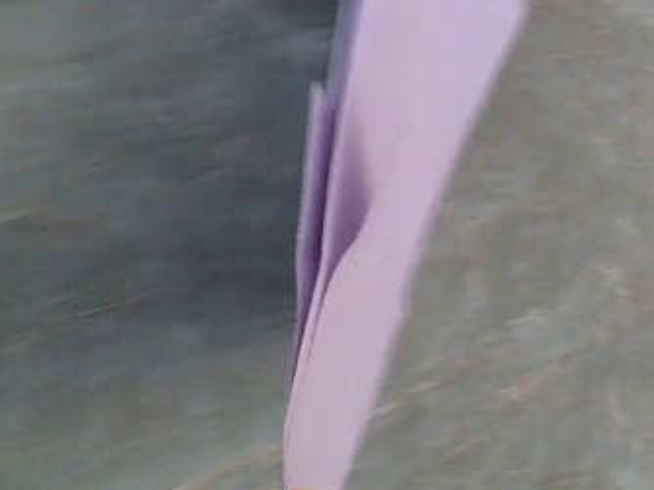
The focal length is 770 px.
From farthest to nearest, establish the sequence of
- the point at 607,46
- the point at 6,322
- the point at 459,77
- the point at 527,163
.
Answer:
the point at 607,46 > the point at 527,163 > the point at 459,77 > the point at 6,322

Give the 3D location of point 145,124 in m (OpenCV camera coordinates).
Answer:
(-0.033, -0.022, 0.137)

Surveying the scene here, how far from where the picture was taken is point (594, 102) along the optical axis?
0.272 metres

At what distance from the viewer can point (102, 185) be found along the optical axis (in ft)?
0.431

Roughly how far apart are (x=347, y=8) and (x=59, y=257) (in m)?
0.087

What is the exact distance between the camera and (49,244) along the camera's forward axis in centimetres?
12.5

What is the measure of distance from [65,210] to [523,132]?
0.508 feet

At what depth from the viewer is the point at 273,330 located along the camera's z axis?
166 millimetres

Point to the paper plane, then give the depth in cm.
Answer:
(410,73), 19.2 cm

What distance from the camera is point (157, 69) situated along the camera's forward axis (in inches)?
5.40

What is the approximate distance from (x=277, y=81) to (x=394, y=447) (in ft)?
0.338

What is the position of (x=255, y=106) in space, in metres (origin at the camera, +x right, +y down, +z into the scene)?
(-0.015, -0.028, 0.155)

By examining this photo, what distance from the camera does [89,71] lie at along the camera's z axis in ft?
0.417

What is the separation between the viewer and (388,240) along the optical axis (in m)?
0.194

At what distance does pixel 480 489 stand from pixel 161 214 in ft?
0.500

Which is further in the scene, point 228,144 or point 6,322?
point 228,144

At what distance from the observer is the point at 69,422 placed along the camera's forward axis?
5.17 inches

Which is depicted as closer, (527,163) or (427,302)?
(427,302)
